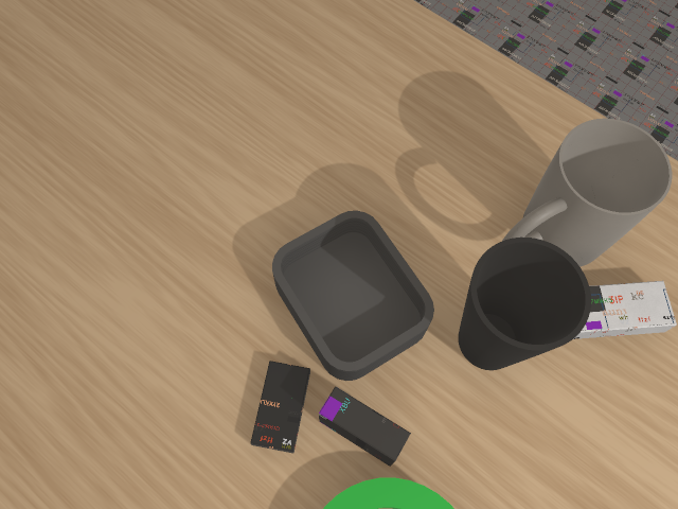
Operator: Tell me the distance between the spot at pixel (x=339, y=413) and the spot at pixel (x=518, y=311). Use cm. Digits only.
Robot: 15
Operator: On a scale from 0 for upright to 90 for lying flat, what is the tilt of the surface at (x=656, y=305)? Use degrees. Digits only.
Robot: 90
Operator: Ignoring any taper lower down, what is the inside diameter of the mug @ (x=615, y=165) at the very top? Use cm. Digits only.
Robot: 7
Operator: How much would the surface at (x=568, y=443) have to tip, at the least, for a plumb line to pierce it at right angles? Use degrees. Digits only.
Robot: 0
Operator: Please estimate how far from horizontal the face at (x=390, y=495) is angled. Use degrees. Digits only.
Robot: 0
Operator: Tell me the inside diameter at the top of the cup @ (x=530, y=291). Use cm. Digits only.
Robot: 6
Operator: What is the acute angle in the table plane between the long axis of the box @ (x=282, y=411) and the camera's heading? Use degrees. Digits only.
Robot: 8
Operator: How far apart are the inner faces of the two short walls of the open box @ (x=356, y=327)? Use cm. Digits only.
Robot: 9
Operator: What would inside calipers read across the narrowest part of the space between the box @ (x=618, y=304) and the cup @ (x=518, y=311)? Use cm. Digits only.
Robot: 3
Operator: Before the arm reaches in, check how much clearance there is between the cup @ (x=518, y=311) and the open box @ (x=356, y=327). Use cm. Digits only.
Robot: 2
